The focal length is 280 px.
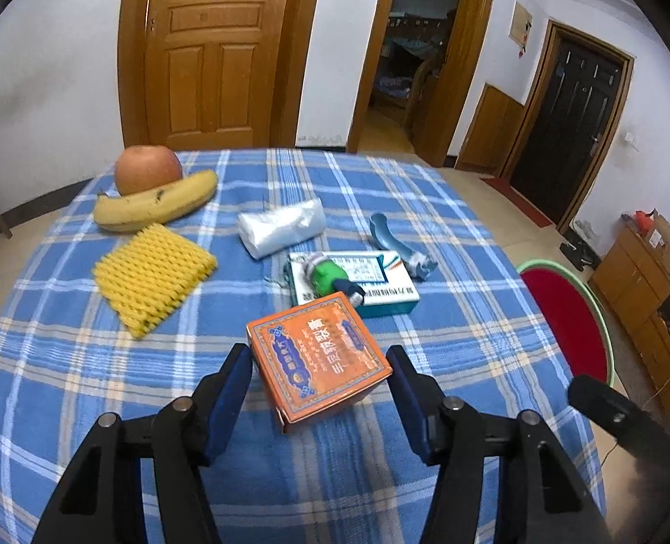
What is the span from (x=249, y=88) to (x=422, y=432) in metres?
1.770

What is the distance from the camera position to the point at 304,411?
89 mm

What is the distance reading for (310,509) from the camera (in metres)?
0.100

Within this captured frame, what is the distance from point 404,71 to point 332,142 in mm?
2825

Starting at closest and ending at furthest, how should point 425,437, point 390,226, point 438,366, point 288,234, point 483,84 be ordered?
point 425,437, point 438,366, point 288,234, point 390,226, point 483,84

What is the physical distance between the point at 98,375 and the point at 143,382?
3.7 cm

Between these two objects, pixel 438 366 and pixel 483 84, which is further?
pixel 483 84

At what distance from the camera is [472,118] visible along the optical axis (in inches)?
74.50

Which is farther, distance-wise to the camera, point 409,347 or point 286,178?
point 286,178

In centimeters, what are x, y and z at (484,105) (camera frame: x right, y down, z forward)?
(128.9, -141.9, 179.4)

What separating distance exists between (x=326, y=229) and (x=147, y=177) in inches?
7.19

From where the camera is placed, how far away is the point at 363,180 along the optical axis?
349mm

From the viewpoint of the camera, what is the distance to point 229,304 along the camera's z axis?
7.11 inches

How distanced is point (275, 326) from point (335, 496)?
3.77 inches

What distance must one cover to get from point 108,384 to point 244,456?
0.316 ft

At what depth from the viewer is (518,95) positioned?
71.51 inches

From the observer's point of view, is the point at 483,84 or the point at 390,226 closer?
the point at 390,226

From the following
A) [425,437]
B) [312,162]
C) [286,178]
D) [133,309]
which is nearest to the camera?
[425,437]

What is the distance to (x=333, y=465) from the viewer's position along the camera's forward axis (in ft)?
0.394

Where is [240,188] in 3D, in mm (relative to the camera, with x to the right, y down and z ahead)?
(-104, -93, 285)

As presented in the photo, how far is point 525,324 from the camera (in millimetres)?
221

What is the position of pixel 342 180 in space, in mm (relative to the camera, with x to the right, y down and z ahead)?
(10, -115, 337)

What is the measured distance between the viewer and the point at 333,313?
0.386ft
